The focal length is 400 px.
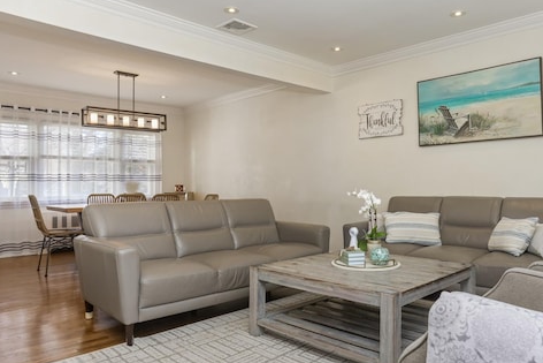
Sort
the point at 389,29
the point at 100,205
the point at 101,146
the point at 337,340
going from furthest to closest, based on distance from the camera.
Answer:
the point at 101,146
the point at 389,29
the point at 100,205
the point at 337,340

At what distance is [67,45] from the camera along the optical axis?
4.53m

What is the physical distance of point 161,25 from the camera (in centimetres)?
375

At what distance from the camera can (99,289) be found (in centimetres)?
291

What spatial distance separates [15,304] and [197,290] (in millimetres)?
1867

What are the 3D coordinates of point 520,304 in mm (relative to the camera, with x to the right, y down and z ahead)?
(1017, 503, 1528)

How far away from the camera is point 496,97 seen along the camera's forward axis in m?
3.73

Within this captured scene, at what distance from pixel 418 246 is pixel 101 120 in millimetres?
4081

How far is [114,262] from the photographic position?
2.66 meters

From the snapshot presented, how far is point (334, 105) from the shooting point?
5.27 m

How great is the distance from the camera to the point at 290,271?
256cm

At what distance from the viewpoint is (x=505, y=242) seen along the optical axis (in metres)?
3.03

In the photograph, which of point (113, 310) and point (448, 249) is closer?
point (113, 310)

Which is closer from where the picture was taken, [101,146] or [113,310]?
[113,310]

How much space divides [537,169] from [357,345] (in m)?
2.55

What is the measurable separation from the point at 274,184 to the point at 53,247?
11.9ft

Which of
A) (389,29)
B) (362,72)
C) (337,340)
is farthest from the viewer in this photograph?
(362,72)

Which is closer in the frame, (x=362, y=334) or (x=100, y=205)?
(x=362, y=334)

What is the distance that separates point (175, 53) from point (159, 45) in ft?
0.53

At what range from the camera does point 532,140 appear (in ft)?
11.6

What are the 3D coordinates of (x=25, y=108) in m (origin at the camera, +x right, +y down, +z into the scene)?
(-3.68, -1.08, 6.38)

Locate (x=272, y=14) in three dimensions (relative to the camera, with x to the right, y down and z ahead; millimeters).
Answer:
(14, -1488, 3634)

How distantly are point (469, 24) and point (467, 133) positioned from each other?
103 cm
